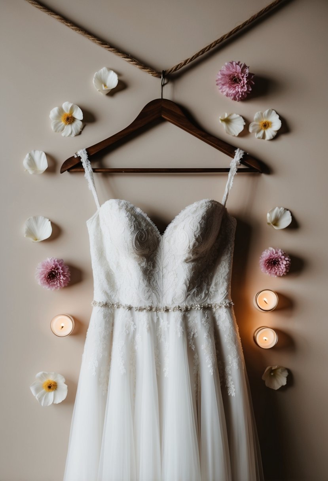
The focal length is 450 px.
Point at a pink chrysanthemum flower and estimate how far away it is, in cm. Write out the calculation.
Location: (234, 80)
Endpoints: (230, 61), (240, 99)
Span in pixels = sqrt((240 - 230)^2 + (99 - 61)^2) = 39 px
Actual span ≈ 9.0 cm
Distance from the camera = focal length * actual span / span in pixels = 450 * 9.0 / 39 = 103.8 cm
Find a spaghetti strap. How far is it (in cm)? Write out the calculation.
Location: (232, 173)
Endpoints: (222, 205), (240, 148)
Span in pixels = sqrt((240 - 222)^2 + (205 - 148)^2) = 60 px
Actual span ≈ 13.3 cm
Distance from the camera = focal length * actual span / span in pixels = 450 * 13.3 / 60 = 99.8 cm
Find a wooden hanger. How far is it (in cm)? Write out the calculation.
Location: (150, 118)
Endpoints: (63, 163), (255, 158)
Span in pixels = sqrt((255 - 63)^2 + (163 - 158)^2) = 192 px
Actual span ≈ 43.8 cm
Distance from the camera = focal length * actual span / span in pixels = 450 * 43.8 / 192 = 102.7 cm
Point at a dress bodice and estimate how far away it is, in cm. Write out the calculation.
Location: (159, 254)
Endpoints: (91, 250), (231, 253)
Span in pixels = sqrt((231 - 91)^2 + (253 - 250)^2) = 140 px
Actual span ≈ 29.8 cm
Distance from the camera = focal length * actual span / span in pixels = 450 * 29.8 / 140 = 95.8 cm
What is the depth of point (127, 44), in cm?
106.0
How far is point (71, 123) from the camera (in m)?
1.034
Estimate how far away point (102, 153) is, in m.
1.039
